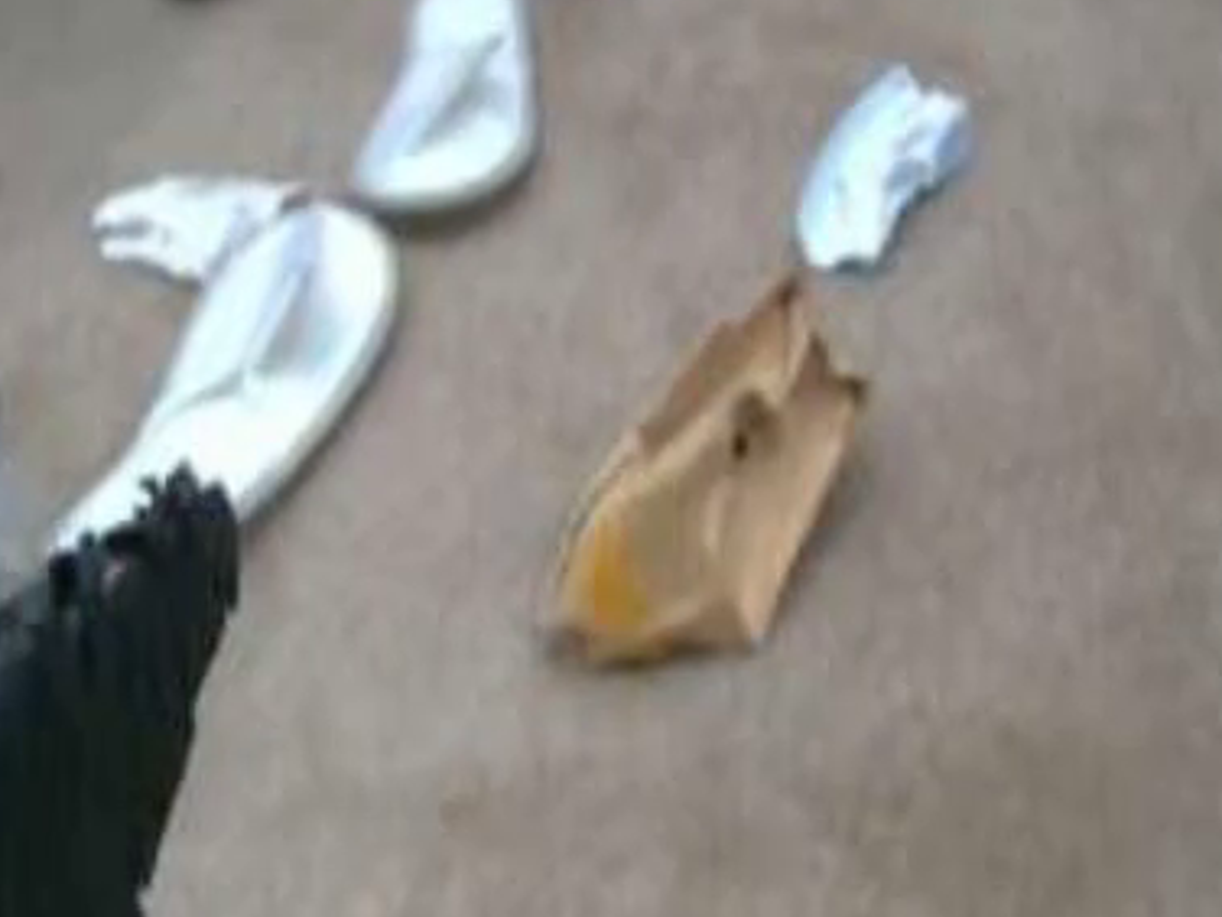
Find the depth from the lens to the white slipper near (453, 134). 0.959 m
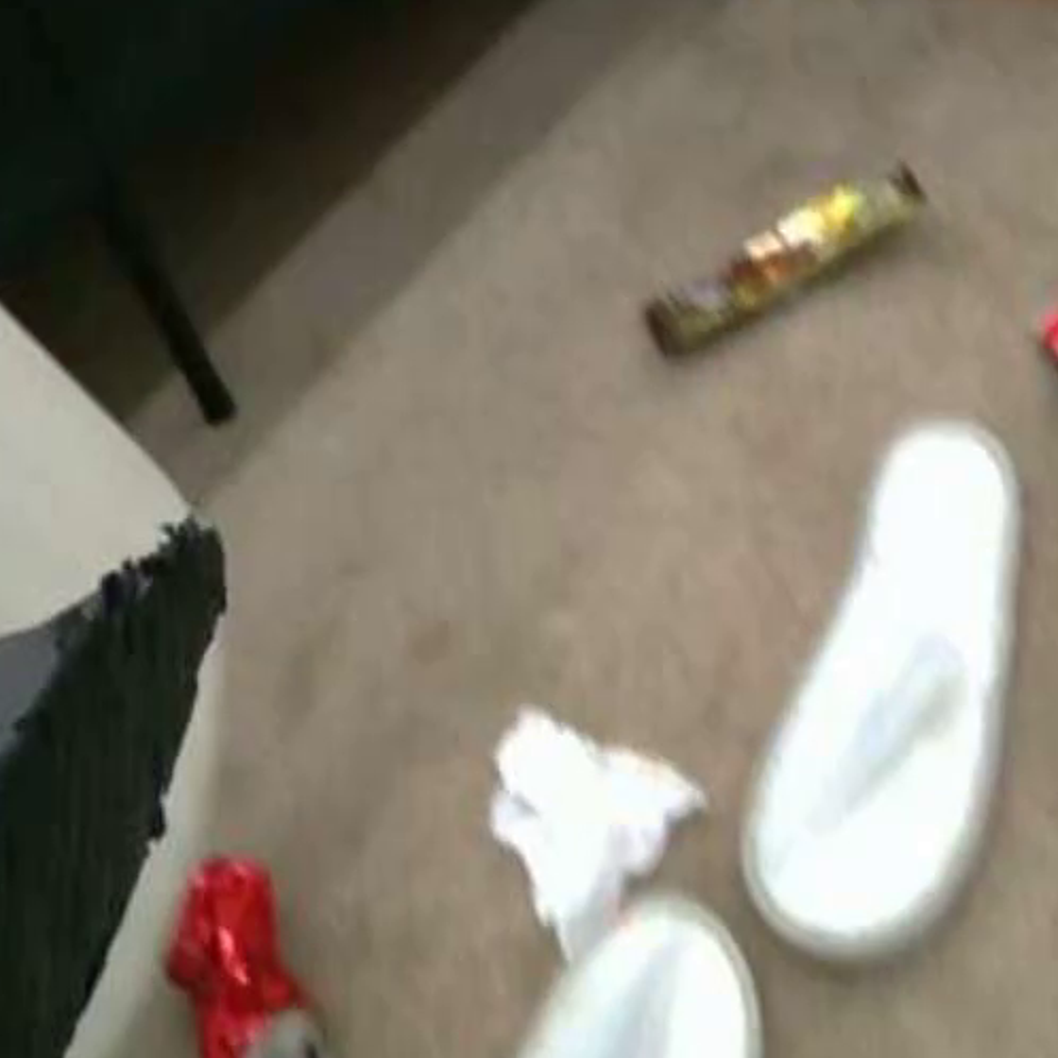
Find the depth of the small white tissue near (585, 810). 0.557 m
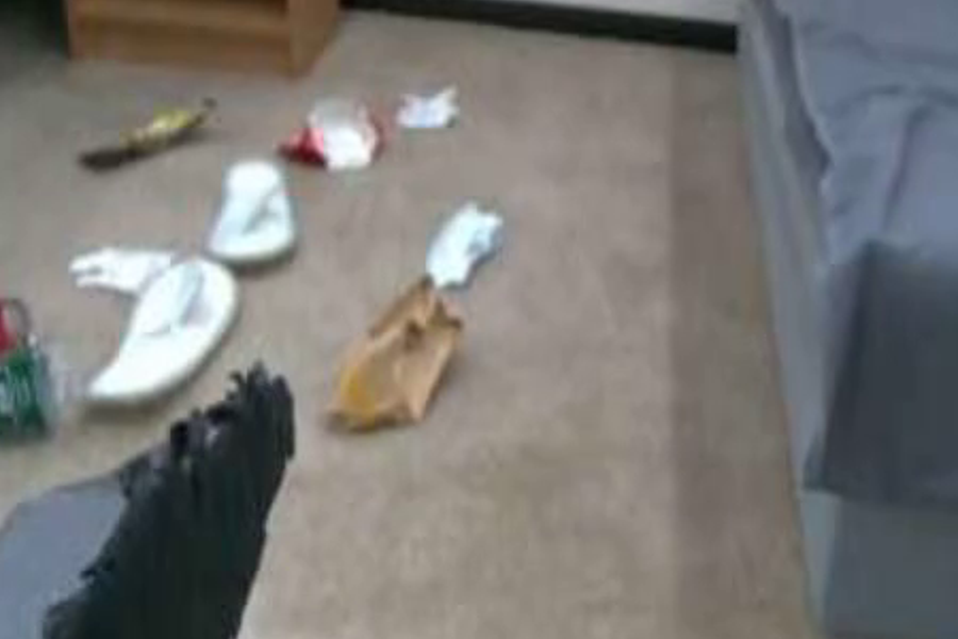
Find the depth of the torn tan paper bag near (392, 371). 1.069 m
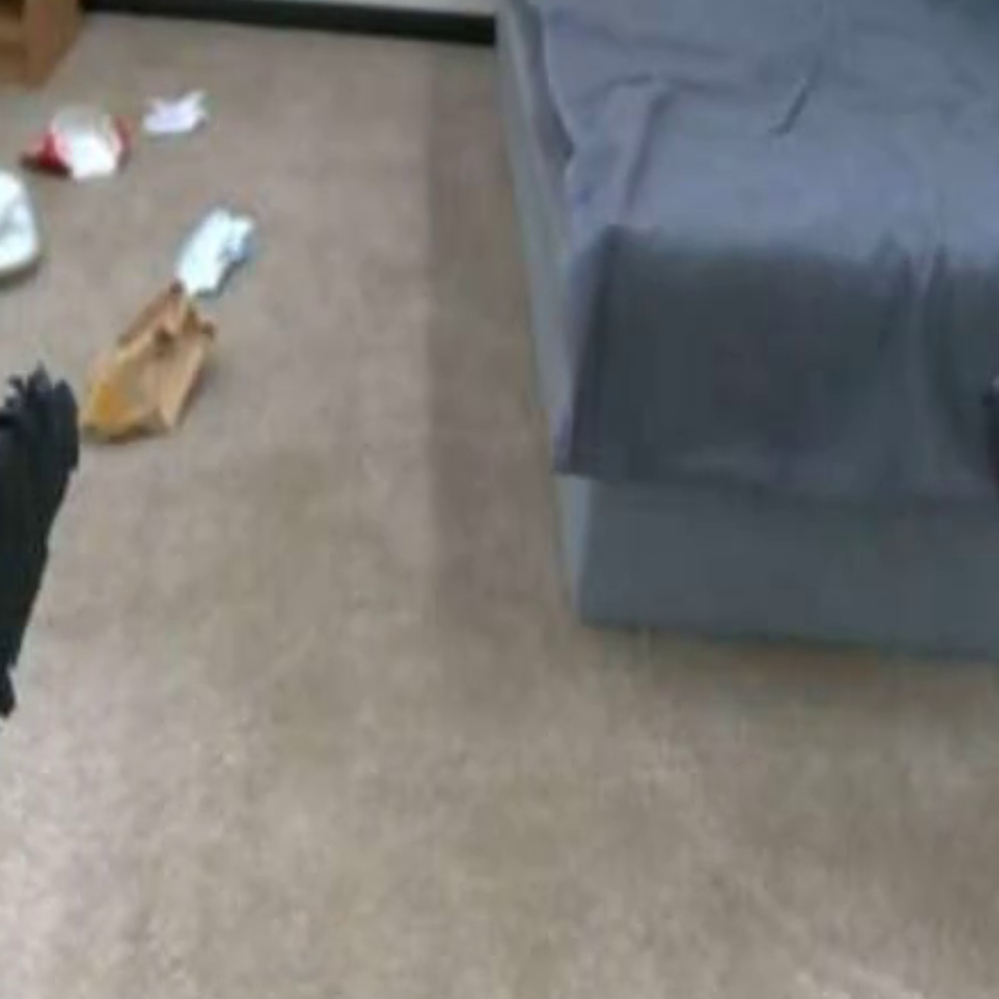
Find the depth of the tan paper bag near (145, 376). 1.132 m
